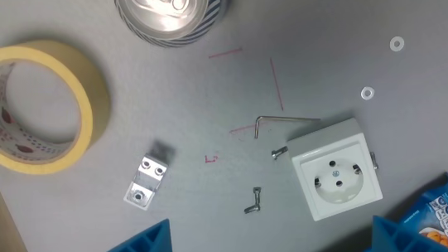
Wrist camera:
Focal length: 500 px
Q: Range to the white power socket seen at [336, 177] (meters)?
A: around 0.429 m
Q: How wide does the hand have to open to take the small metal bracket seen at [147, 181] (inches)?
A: around 0.9 in
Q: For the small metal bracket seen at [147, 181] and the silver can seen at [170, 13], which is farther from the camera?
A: the small metal bracket
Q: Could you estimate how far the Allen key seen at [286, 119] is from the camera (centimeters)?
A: around 43.9 cm
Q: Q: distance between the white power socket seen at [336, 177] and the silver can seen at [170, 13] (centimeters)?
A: around 18.7 cm
